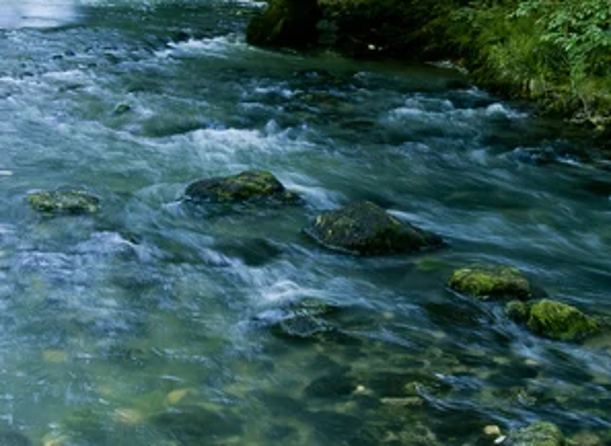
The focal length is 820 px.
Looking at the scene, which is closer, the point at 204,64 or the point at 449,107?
the point at 449,107

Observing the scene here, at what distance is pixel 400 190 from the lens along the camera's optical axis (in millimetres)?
7808

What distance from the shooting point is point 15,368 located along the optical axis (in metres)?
4.11

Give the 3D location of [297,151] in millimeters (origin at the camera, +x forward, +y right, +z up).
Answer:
(8831, -95, 778)

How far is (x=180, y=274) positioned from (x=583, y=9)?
546 cm

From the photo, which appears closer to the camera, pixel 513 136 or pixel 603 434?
pixel 603 434

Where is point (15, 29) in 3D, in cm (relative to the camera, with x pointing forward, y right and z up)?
(1674, -617, 410)

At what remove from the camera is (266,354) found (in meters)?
4.48

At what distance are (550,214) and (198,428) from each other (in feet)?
14.6

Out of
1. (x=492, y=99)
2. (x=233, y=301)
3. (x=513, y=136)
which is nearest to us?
(x=233, y=301)

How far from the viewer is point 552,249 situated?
21.3 ft

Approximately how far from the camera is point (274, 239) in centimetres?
619

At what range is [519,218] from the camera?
715 cm

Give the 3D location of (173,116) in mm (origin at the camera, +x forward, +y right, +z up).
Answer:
(10130, -1650, 1338)

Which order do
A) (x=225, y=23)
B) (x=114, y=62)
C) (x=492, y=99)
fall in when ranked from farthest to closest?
(x=225, y=23), (x=114, y=62), (x=492, y=99)

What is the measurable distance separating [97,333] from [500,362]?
2.16 m

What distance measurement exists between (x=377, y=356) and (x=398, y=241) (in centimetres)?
173

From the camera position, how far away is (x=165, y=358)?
4361 mm

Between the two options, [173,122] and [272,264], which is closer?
[272,264]

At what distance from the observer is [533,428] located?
12.7ft

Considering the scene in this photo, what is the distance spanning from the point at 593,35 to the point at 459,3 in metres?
5.43

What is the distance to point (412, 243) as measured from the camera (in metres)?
6.18

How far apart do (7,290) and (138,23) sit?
14.6 m
